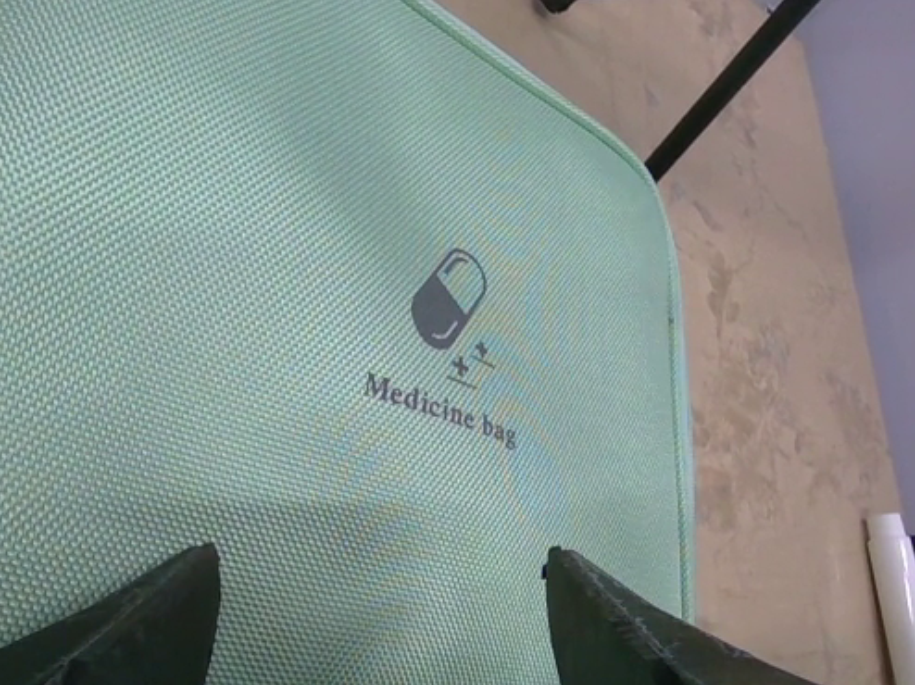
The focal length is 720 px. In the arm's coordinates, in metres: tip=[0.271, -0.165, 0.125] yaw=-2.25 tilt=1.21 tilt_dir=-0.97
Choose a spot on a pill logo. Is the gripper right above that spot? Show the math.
Pill logo: at (451, 293)
Spot straight below the gripper: (330, 573)
Error right in the picture ~ 0.035 m
Error up in the picture ~ 0.081 m
Picture right, in the arm's axes = (cos(yaw), sin(yaw)) = (cos(-2.25), sin(-2.25)) = (-0.628, -0.778)
Picture up, in the arm's axes = (-sin(yaw), cos(yaw)) = (0.778, -0.628)
Move = error right * picture right + error up * picture up = 0.035 * (-0.628, -0.778) + 0.081 * (0.778, -0.628) = (0.041, -0.078) m
Goal = tip + move = (0.271, -0.165) + (0.041, -0.078) = (0.312, -0.243) m
Distance to move = sqrt(0.041**2 + (-0.078)**2) = 0.088 m
Lined up (within 0.02 m)? 0.088 >= 0.02, so no
